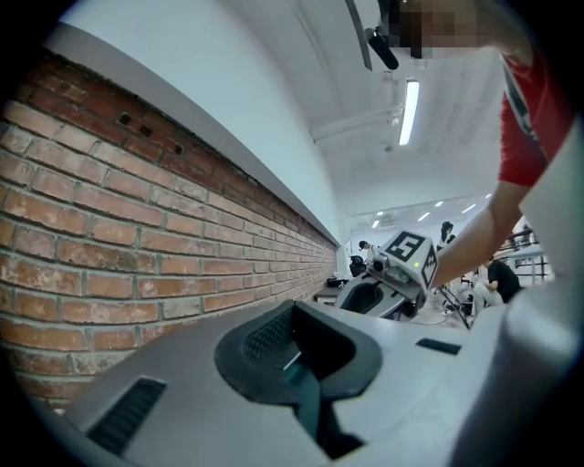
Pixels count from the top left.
which of the spot at pixel (172, 184) and the spot at pixel (322, 163) does the camera see from farther away
Use a full sentence.
=> Comparing the spot at pixel (172, 184) with the spot at pixel (322, 163), the object at greater depth is the spot at pixel (322, 163).
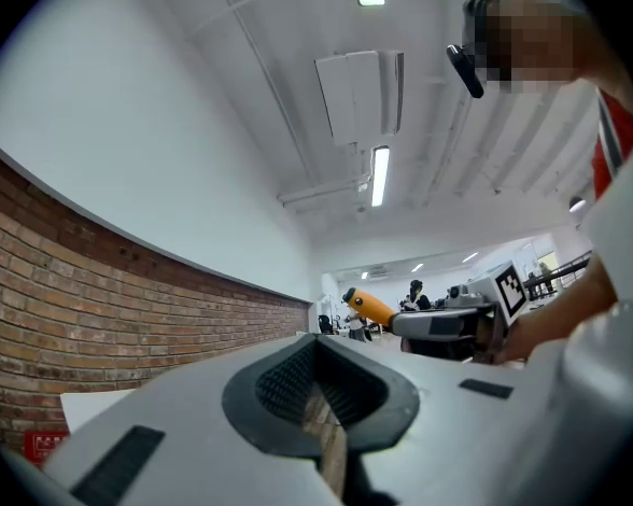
which of the spot at pixel (290, 315) and the spot at pixel (252, 322) does the camera see from farther away
Use a full sentence.
=> Comparing the spot at pixel (290, 315) with the spot at pixel (252, 322), the object at greater depth is the spot at pixel (290, 315).
